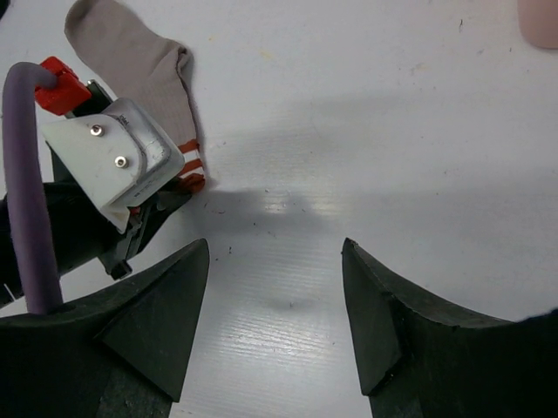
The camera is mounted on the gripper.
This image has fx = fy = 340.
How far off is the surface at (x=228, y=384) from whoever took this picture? 29.5 cm
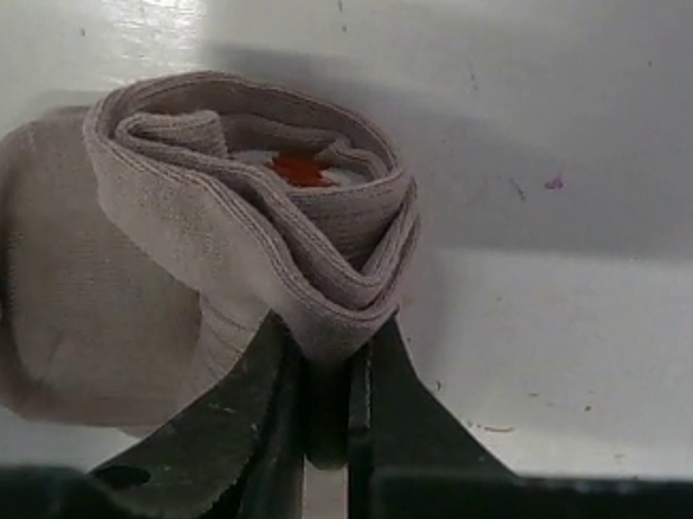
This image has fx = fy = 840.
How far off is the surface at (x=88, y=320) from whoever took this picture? 17.4 cm
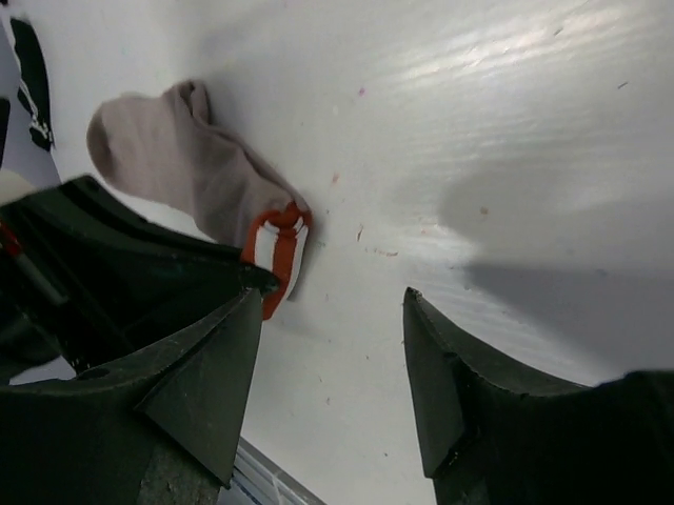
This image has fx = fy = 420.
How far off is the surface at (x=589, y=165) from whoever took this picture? 11.4 cm
